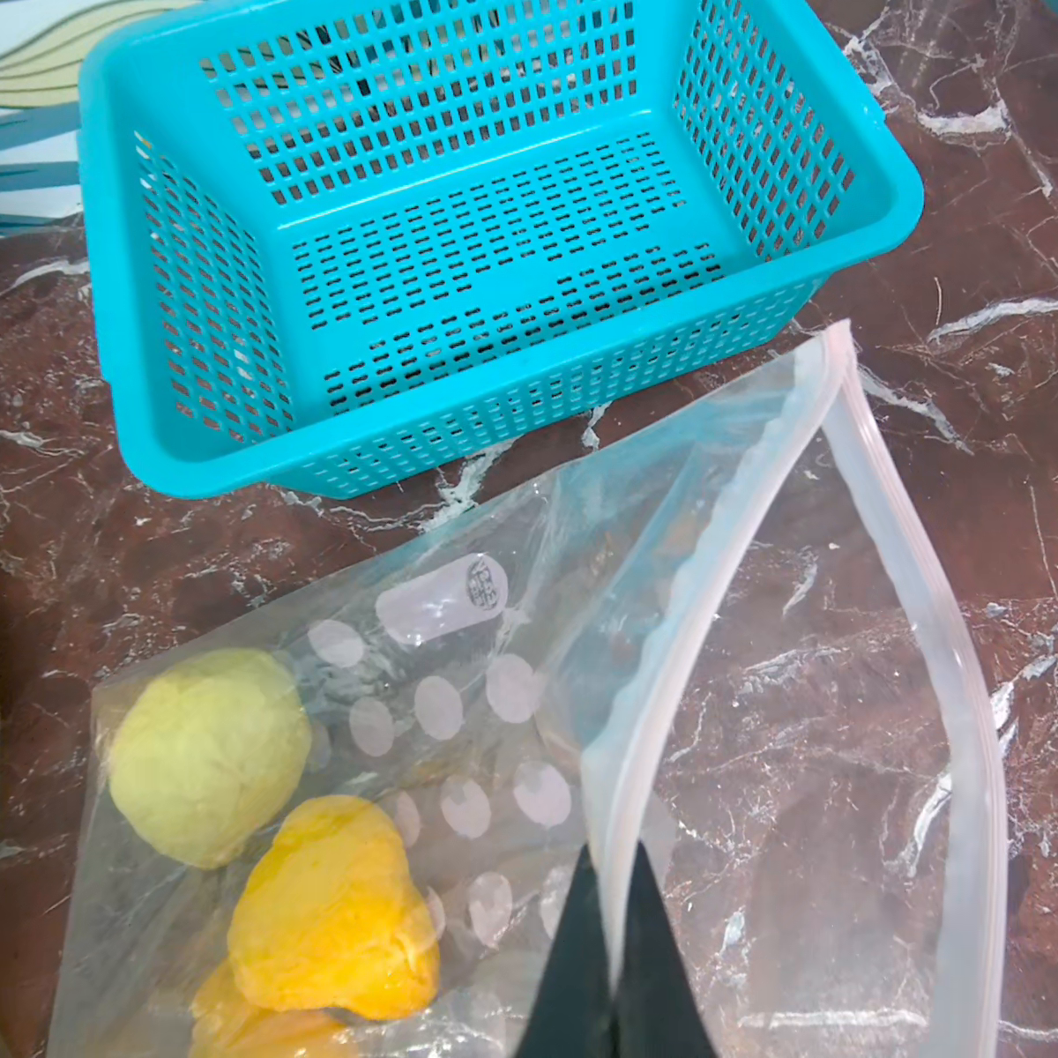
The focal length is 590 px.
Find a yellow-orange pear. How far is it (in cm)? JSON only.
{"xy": [334, 906], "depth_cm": 23.0}
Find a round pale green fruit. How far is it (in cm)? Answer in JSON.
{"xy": [210, 756], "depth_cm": 24.5}
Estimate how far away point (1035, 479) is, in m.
0.336
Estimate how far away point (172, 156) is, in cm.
32.2
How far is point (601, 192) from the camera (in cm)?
40.1
